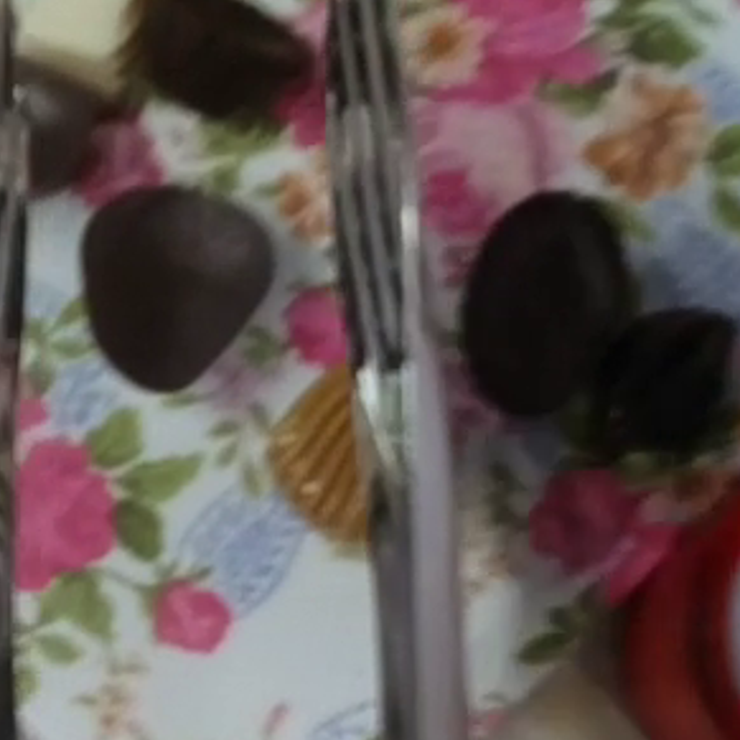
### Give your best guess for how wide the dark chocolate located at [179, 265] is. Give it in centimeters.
From the image, the width of the dark chocolate located at [179, 265] is estimated at 3.0 centimeters.

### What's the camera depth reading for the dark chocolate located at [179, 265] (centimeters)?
The camera sees the dark chocolate located at [179, 265] at a depth of 19.8 centimeters.

